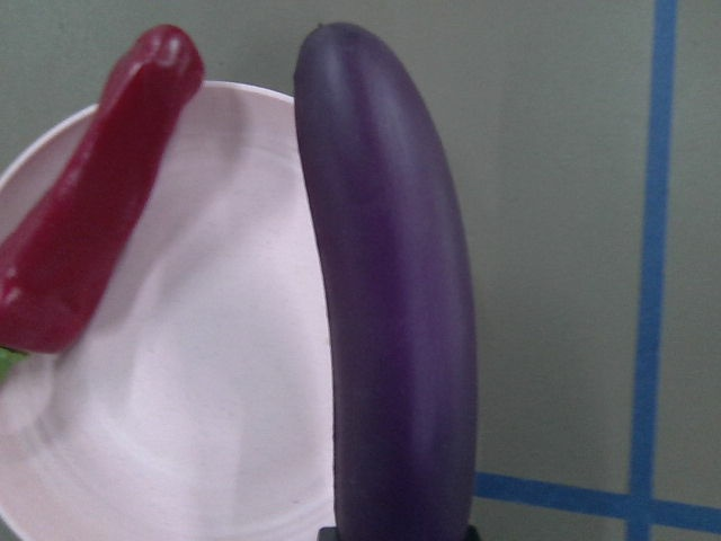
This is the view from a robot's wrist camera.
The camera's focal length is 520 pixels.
How far back is the point at (90, 87) relative to the point at (117, 203), as seen by the camera? Answer in centimetres.
4.2 centimeters farther.
Between the point at (117, 215) and the point at (442, 477), which is at greater depth?
That's the point at (117, 215).
Please tell me the depth of the point at (454, 196) as seen from the camera. Answer in centimetres.
That's 11.7 centimeters.
Tell me how far into the scene the point at (195, 440) sits, measured from the camera. Answer in centimetres.
Approximately 21.5 centimeters.
How far is the point at (710, 380) from me, looking through this camera? Answer in centimetres.
The camera is 21.9 centimeters from the point at (710, 380).
What's the distance between the point at (90, 87) and the point at (442, 477)? Answer in centimetres.
My estimate is 23.0 centimeters.
